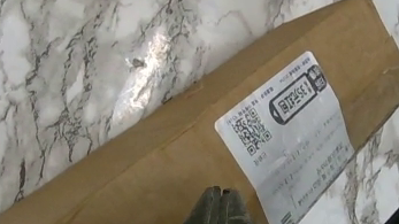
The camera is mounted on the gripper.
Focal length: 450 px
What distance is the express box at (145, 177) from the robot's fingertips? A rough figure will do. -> It's 3 centimetres.
